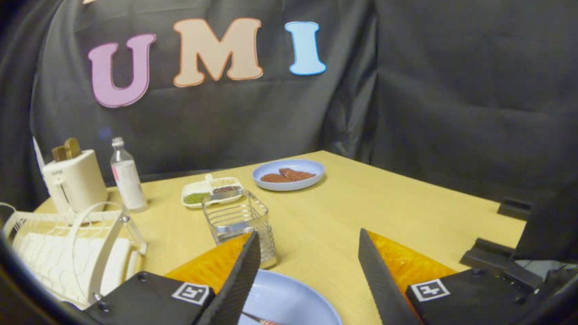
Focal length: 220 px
camera to pixel 187,159 distance pls
[1] 0.865 meters
[2] 1.734 meters
[3] 0.431 meters
=> 1
How far from pixel 423,124 is pixel 282,144?
[1] 2.522 meters
[2] 1.002 meters
[3] 0.631 meters
[4] 1.590 meters
=> 3
How far are pixel 187,159 and pixel 369,49 from each other?
[1] 1.047 meters
[2] 1.803 meters
=> 1
In three-dimensional space, how far apart are pixel 316,21 and pixel 224,289?
[1] 1.133 meters
[2] 1.769 meters
[3] 2.763 meters
=> 1
Tell me how much more distant pixel 423,124 is than pixel 224,289.
[1] 0.412 meters
[2] 1.344 meters
[3] 0.744 meters
[4] 2.426 meters
=> 3
